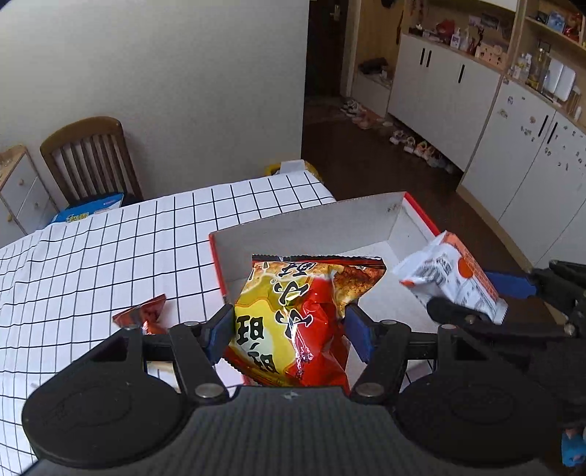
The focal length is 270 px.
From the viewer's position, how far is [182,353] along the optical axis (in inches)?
3.04

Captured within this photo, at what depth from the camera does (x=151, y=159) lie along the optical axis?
105.0 centimetres

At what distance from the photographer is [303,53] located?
0.941m

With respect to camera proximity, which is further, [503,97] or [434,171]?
[434,171]

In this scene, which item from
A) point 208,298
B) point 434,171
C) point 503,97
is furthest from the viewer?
point 434,171

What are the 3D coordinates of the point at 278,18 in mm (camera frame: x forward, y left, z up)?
(790, 46, 871)

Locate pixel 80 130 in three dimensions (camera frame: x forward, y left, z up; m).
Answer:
(0.763, 0.815, 0.444)

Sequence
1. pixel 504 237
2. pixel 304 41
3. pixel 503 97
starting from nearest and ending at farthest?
1. pixel 304 41
2. pixel 503 97
3. pixel 504 237

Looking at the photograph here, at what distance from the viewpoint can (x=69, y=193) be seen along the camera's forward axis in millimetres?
931

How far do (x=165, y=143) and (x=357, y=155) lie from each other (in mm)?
1447

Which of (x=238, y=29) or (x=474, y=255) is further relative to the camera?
(x=474, y=255)

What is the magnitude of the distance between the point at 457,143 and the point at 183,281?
1.960m

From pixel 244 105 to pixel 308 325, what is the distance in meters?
1.134

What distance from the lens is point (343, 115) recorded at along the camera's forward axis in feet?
7.998

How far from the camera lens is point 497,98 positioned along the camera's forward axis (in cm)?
112.6

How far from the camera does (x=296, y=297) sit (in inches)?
5.11

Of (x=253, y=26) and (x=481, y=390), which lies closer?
(x=481, y=390)

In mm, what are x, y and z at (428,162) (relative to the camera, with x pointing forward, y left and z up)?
(1935, -1111, 661)

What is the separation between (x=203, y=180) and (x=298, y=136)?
50.8 cm

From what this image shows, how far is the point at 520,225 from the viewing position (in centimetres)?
125.1

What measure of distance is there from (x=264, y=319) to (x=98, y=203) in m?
1.152

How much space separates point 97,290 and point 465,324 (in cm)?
47.4

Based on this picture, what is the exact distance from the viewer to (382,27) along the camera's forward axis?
203.6 cm
